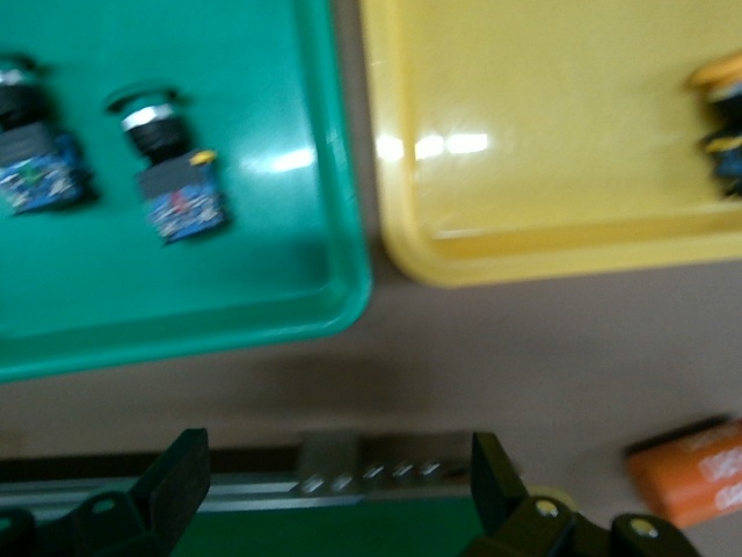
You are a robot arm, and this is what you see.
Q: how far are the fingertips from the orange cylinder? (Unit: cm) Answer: 23.1 cm
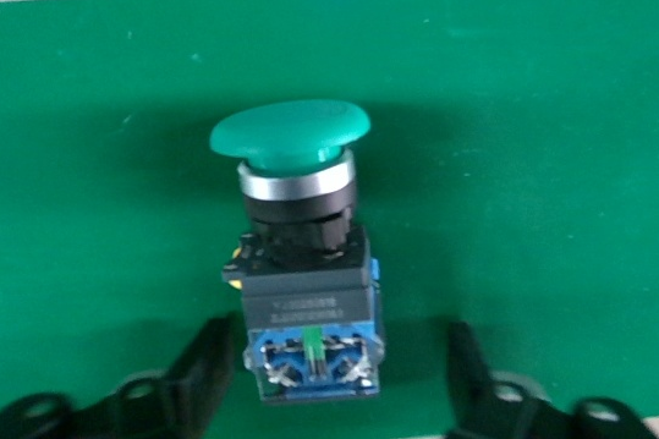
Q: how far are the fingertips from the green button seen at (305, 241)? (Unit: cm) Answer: 6.7 cm
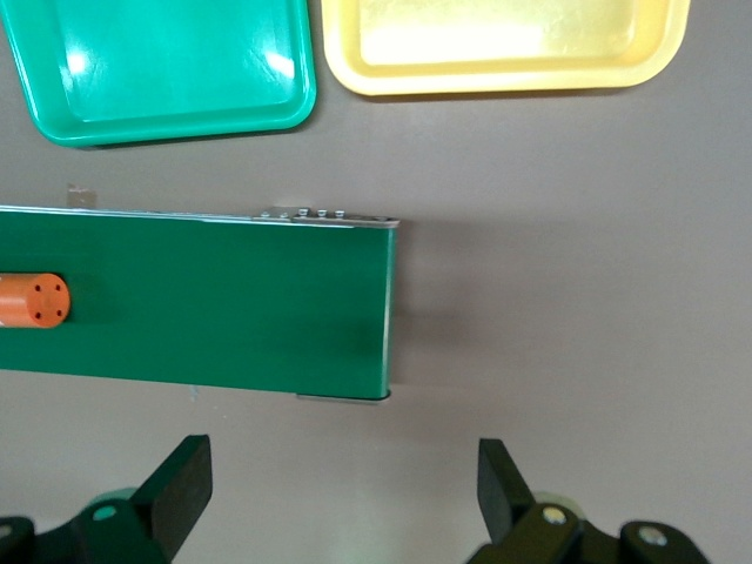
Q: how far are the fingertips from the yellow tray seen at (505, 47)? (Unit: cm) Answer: 33.7 cm
